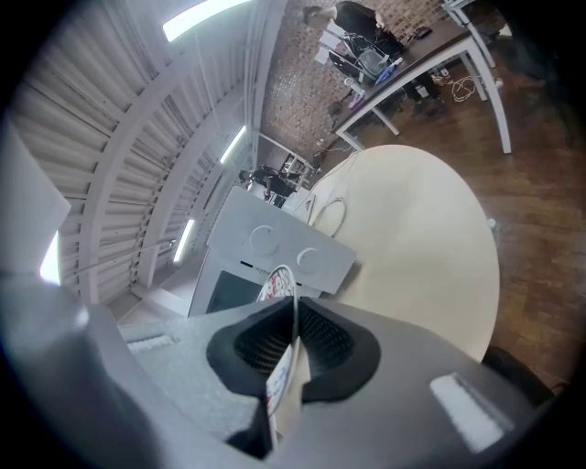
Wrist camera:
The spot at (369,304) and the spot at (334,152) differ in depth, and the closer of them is the spot at (369,304).
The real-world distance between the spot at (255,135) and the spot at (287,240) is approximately 534 cm.
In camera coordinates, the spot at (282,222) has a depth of 19 cm.
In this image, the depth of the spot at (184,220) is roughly 351 cm.
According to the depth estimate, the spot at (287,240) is 20 cm from the camera.
